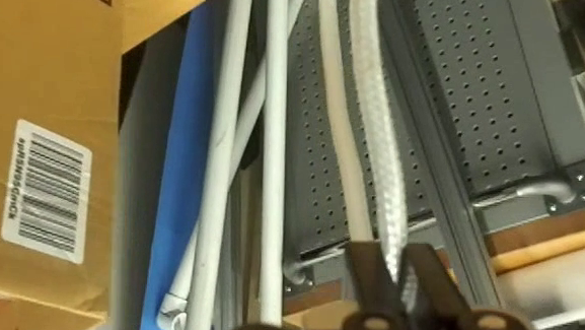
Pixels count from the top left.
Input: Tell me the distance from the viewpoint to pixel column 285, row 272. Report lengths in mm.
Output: 1189 mm.
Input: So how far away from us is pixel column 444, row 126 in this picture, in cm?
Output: Pixel column 444, row 126 sits about 115.8 cm away.
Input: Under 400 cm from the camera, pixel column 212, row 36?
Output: yep
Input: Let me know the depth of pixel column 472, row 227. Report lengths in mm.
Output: Maybe 988 mm.
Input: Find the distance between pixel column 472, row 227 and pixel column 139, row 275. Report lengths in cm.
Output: 64.8 cm
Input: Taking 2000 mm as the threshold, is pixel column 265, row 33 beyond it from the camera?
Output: nope
